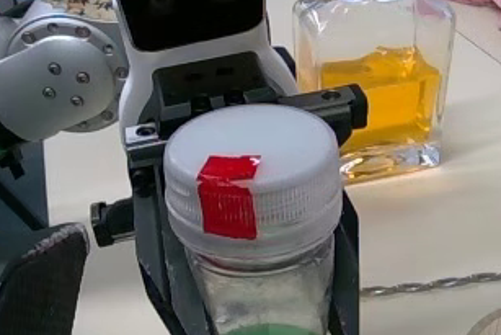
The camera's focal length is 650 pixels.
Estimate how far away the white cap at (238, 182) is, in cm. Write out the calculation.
Actual size ≈ 3.4 cm
Edges: (166, 186), (339, 178)
Size in the image = sqrt((339 - 166)^2 + (186 - 178)^2) = 173 px
Distance from the camera = focal length * actual size / size in the image = 650 * 3.4 / 173 = 12.8 cm
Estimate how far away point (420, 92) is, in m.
0.41
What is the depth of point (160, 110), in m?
0.20
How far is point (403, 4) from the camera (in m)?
0.38
